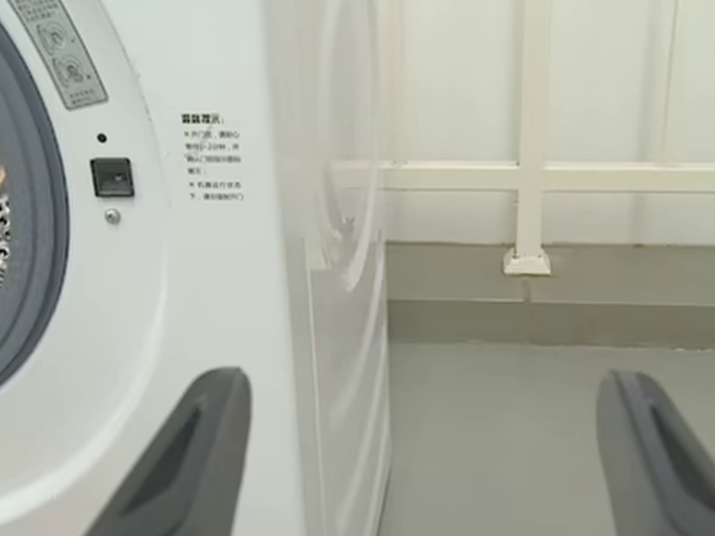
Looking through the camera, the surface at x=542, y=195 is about 1.50 meters away.
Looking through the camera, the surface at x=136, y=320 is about 0.53 meters away.
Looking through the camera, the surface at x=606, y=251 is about 1.49 meters away.
